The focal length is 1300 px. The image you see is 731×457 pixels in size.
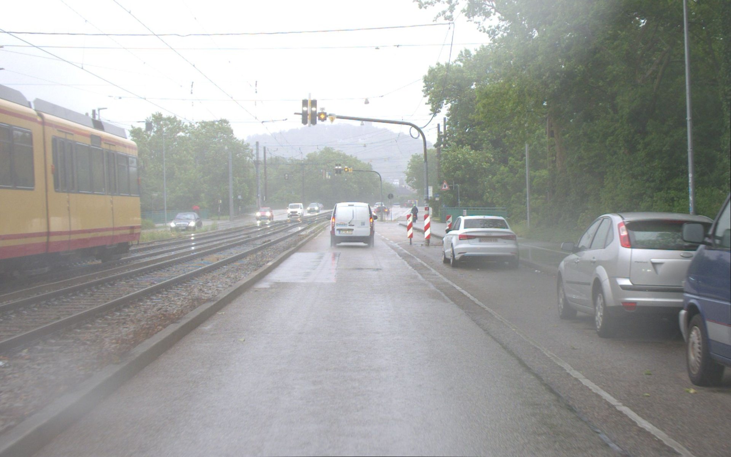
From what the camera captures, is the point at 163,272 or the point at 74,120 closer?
the point at 74,120

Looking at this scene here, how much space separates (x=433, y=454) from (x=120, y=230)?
25.5 metres

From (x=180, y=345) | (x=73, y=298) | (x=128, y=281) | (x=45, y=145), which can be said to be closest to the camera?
(x=180, y=345)

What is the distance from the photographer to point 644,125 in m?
42.1

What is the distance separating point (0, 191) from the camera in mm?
22300

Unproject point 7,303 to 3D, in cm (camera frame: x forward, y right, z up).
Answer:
(2055, -560, -124)

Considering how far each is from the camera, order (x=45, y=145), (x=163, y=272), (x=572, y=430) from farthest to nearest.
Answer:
(x=163, y=272), (x=45, y=145), (x=572, y=430)

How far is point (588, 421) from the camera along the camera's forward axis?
9.57 m

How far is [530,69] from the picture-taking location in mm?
50108

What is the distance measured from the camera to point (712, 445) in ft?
28.3

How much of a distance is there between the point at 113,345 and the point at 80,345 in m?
0.93

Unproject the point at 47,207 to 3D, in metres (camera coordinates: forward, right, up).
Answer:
(25.33, -6.14, 0.32)

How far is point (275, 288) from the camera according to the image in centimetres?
2448

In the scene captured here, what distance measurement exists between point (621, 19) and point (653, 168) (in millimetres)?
4546

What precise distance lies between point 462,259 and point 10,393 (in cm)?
2514

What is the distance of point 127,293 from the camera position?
23.3 m

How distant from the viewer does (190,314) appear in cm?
1713

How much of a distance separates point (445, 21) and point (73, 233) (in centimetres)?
3411

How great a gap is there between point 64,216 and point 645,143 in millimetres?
21436

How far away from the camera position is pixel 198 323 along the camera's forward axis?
1581 cm

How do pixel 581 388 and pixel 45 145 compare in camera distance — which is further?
pixel 45 145

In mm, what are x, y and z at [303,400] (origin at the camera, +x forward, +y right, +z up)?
(10389, -477, -1396)

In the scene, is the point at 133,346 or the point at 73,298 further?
the point at 73,298
